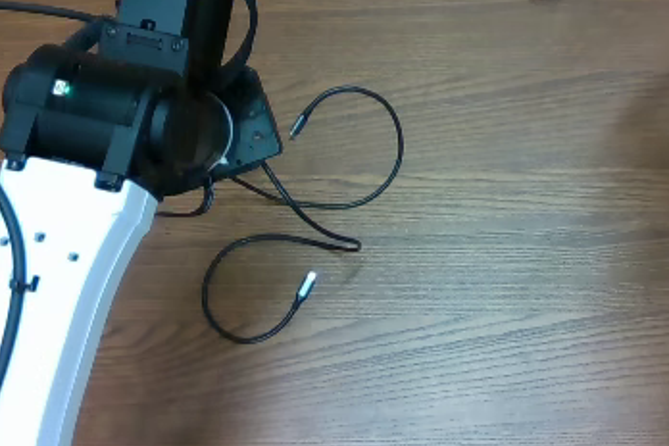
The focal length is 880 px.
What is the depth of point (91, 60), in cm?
43.4
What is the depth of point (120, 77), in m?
0.426
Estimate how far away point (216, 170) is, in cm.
60.5
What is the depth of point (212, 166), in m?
0.584
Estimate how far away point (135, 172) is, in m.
0.423
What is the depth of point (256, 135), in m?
0.603
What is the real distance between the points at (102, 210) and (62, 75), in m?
0.071
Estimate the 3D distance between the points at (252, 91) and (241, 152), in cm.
4.3
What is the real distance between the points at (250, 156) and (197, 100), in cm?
13.7
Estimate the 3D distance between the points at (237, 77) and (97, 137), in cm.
19.6
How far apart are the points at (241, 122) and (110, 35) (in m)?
0.135
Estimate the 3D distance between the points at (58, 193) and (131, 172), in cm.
3.5
